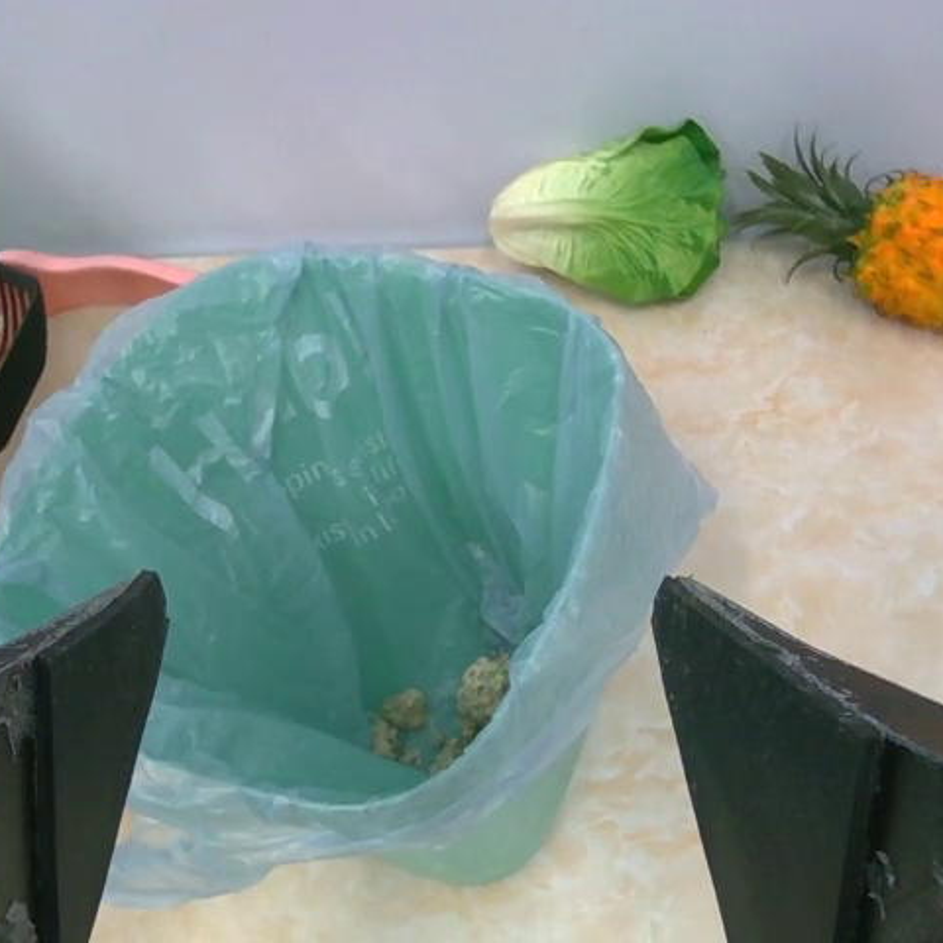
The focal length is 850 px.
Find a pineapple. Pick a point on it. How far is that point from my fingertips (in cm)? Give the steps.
Where the fingertips would meet: at (407, 595), depth: about 14.9 cm
Pineapple: at (930, 236), depth: about 53.3 cm
Forward = object depth - fingertip depth = 53.3 - 14.9 = 38.4 cm
Right of the fingertips: about 32.0 cm
Down from the fingertips: about -17.3 cm
Total distance = sqrt(forward^2 + right^2 + down^2) = sqrt(38.4^2 + 32.0^2 + (-17.3)^2) = 52.9 cm
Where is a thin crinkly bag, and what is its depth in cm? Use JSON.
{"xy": [352, 441], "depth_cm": 41.3}
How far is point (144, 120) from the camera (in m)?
0.704
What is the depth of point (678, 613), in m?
0.136
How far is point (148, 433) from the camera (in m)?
0.361
